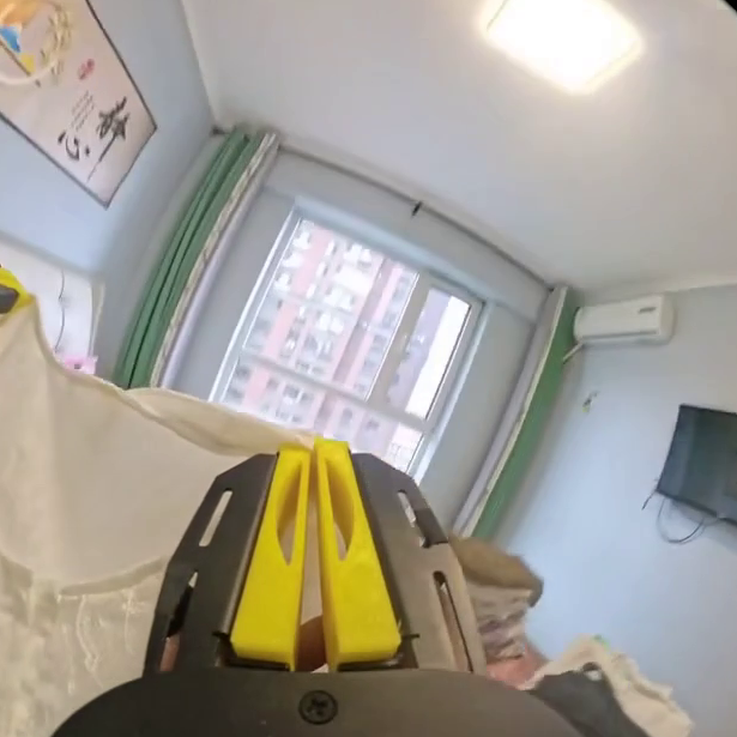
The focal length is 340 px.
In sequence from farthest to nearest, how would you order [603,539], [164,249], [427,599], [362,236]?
[362,236]
[164,249]
[603,539]
[427,599]

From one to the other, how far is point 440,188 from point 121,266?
268.9 cm

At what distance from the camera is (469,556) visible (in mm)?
762

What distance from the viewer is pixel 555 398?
10.824ft

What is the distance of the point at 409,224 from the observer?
305.2cm

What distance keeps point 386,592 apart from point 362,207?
327.7 cm

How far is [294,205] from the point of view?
2948 mm

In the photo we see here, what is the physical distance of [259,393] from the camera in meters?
3.068

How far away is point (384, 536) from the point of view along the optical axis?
75 mm

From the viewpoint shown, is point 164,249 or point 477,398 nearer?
point 164,249

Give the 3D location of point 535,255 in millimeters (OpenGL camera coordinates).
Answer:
(1618, 1146, -3090)

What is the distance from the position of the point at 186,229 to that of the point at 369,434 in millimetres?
2555

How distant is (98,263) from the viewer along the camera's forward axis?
1.890 meters

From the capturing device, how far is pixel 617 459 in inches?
91.95

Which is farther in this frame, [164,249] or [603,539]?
[164,249]

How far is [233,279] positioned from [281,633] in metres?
3.147

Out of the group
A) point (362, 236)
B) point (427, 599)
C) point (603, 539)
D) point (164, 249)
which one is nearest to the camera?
point (427, 599)

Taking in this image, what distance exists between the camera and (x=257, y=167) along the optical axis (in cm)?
267.5

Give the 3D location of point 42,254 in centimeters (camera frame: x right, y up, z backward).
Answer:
(-173.5, 77.5, -128.8)

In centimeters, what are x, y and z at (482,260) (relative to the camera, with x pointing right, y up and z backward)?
(111.1, 107.6, -321.6)

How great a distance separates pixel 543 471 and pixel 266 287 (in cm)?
319.7

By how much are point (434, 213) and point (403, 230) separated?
368mm
